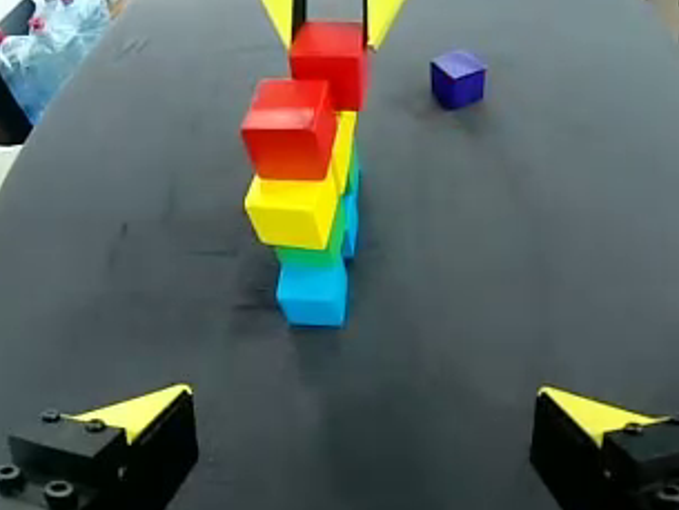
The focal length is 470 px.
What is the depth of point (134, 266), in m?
0.287
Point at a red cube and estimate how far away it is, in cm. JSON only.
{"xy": [288, 125], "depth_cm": 17.4}
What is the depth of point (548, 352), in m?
0.226
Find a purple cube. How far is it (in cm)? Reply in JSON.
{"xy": [457, 74], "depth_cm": 32.3}
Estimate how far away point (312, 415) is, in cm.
22.1
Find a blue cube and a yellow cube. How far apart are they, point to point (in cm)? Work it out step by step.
Blue cube: at (308, 290), depth ~ 23.0 cm
Yellow cube: at (292, 212), depth ~ 18.8 cm
Offset in the image plane ~ 3.8 cm
Depth offset = 23.0 - 18.8 = 4.2 cm
Distance = sqrt(offset in the image plane**2 + depth offset**2) = sqrt(3.8**2 + 4.2**2) = 5.7 cm
